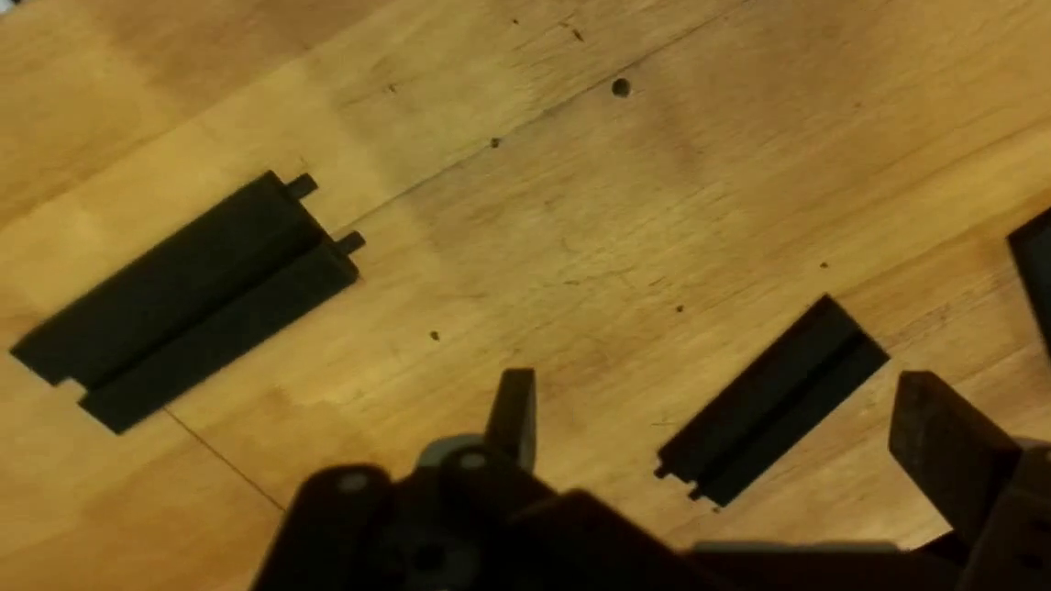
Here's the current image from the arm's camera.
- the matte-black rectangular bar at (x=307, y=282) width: 2.4 cm
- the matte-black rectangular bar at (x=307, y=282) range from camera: 33.4 cm
